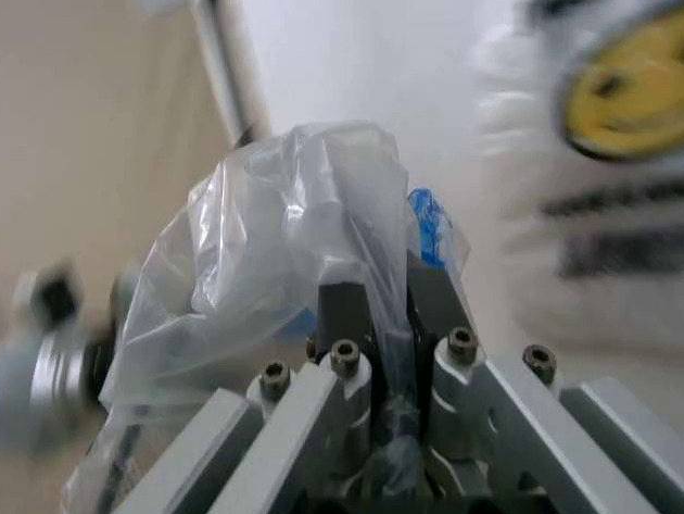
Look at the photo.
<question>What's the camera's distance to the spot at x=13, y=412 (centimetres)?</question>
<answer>about 33.7 cm</answer>
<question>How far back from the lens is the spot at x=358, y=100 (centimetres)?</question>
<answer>about 59.1 cm</answer>
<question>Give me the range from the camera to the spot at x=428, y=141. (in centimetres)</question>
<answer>about 49.9 cm</answer>
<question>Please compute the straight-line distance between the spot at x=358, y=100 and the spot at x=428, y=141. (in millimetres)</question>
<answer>about 151 mm</answer>
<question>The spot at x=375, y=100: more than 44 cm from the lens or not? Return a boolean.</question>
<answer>true</answer>
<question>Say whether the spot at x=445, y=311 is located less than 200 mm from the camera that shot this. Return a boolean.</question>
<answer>true</answer>
